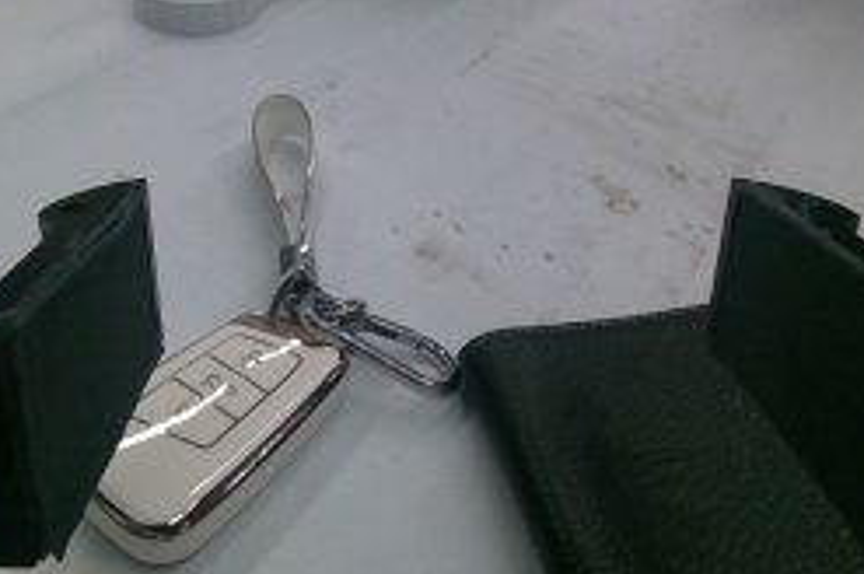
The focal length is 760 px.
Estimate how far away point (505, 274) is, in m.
0.24
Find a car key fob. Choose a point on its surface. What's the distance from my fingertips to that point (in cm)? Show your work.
Where the fingertips would meet: pixel (432, 267), depth ≈ 11.4 cm
Car key fob: pixel (239, 397), depth ≈ 17.8 cm
Forward = object depth - fingertip depth = 17.8 - 11.4 = 6.4 cm
Right of the fingertips ≈ -3.9 cm
Down from the fingertips ≈ 3.5 cm
Distance = sqrt(forward^2 + right^2 + down^2) = sqrt(6.4^2 + (-3.9)^2 + 3.5^2) = 8.3 cm
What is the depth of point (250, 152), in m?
0.27
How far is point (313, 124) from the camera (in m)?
0.29
